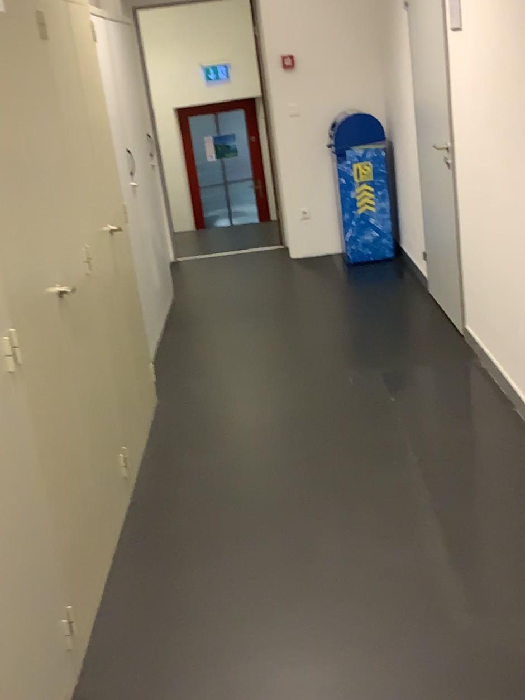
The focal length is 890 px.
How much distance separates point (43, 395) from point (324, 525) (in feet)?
3.56

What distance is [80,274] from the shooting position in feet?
10.6

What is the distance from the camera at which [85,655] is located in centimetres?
256

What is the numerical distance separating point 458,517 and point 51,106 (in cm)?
195

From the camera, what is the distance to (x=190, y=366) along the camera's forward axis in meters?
4.71

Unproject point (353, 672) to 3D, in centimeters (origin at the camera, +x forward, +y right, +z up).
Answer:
(235, 24, -83)

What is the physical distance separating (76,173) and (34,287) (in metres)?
0.87

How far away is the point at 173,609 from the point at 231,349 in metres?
2.32

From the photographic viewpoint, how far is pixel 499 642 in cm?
238

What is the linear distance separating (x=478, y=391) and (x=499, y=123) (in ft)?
4.00

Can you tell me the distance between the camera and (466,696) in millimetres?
2209

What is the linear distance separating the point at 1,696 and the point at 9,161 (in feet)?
4.50

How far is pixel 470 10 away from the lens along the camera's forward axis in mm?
3539

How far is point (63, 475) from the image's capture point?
2702mm

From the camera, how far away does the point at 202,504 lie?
3304 millimetres

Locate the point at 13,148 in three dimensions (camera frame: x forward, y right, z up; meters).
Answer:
(2.52, -0.71, 0.57)

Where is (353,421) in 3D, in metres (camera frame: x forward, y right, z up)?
(3.84, 0.39, -0.30)

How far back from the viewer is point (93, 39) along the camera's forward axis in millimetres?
4282
